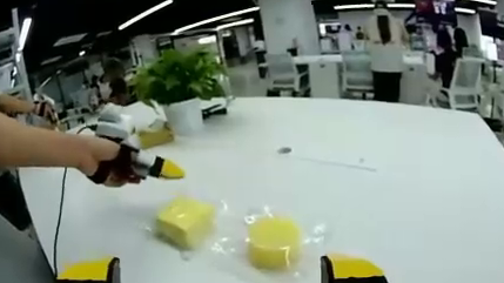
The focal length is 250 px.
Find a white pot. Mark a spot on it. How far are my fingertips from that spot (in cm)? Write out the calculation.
Where the fingertips would meet: pixel (240, 253), depth ≈ 12.8 cm
White pot: pixel (182, 107), depth ≈ 88.3 cm
Forward = object depth − fingertip depth = 88.3 − 12.8 = 75.5 cm
Right of the fingertips ≈ -14.6 cm
Down from the fingertips ≈ -21.5 cm
Straight-line distance = √(forward² + right² + down²) = √(75.5² + (-14.6)² + (-21.5)²) = 79.8 cm
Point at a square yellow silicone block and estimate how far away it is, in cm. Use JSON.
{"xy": [186, 220], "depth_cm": 38.9}
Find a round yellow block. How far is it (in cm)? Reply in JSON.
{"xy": [271, 238], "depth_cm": 31.9}
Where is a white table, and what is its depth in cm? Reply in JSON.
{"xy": [405, 215], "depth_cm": 32.4}
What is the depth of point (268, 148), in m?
0.683
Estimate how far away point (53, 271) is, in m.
0.347
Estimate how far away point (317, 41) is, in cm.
514.9
